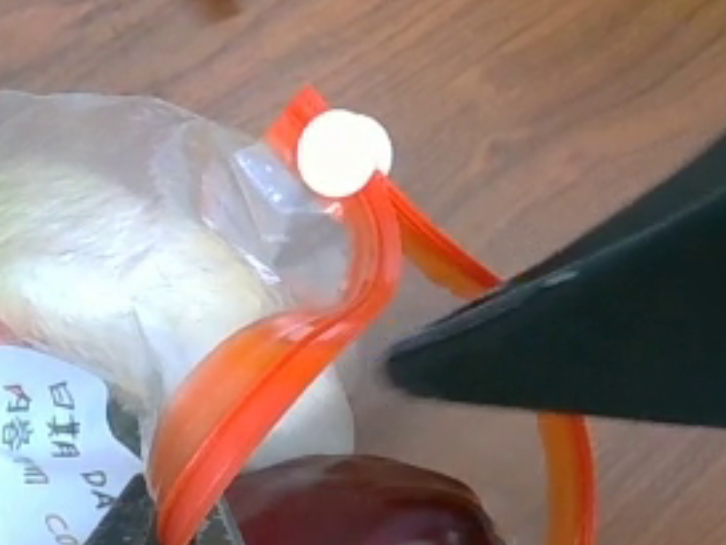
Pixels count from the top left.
Measured in 3D, the distance from the point at (333, 19) to the point at (312, 474) is 221 mm.
Measured in 3D, the distance from the point at (538, 19) to the point at (495, 14) is 18 mm.
Measured in 3D, the distance from the point at (639, 120) to the point at (299, 163) is 268 mm.
The depth gap between the point at (642, 269) and the farther point at (639, 120) is 247 mm.
The z-distance from the camera to the point at (333, 19) is 393 mm.
